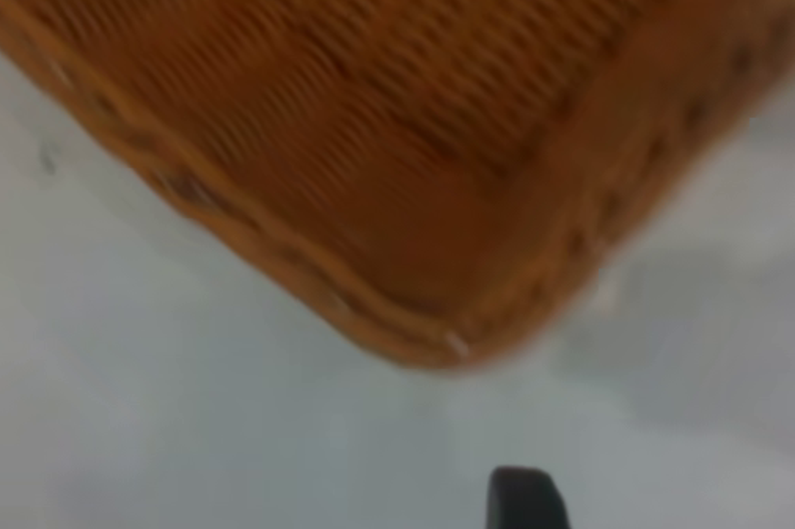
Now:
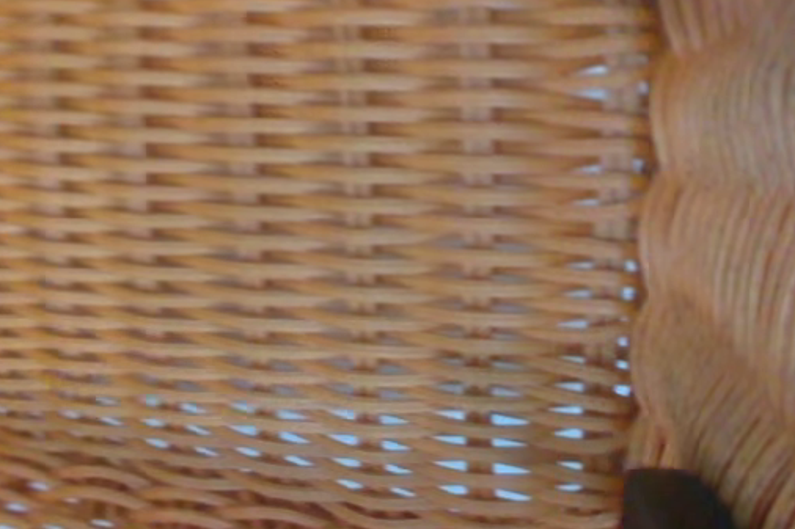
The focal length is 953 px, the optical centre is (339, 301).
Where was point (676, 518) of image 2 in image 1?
on the gripper
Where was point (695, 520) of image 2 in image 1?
on the gripper
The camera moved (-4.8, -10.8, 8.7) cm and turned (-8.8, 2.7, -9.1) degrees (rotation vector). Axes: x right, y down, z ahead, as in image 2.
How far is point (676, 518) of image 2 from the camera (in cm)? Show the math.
In image 1: it moves with the camera, so can't triangulate
Depth by eye ≈ 10.9 cm
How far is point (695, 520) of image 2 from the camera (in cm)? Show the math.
In image 1: it moves with the camera, so can't triangulate
Depth by eye ≈ 10.8 cm
